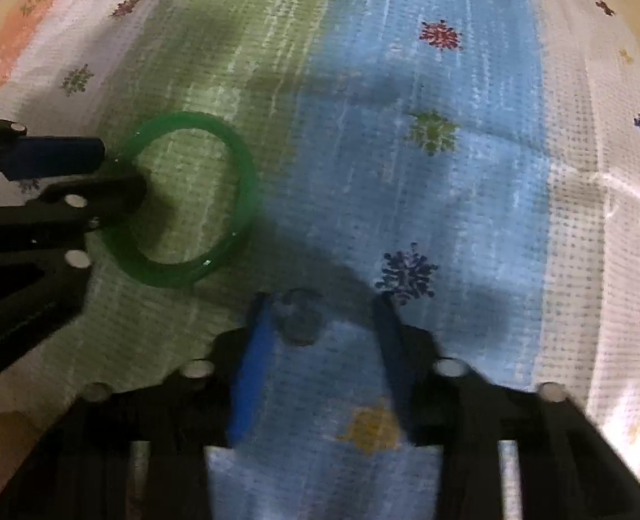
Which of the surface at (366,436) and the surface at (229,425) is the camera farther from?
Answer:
the surface at (366,436)
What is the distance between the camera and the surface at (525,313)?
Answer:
11.8 centimeters
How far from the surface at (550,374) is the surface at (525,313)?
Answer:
3.0 centimeters
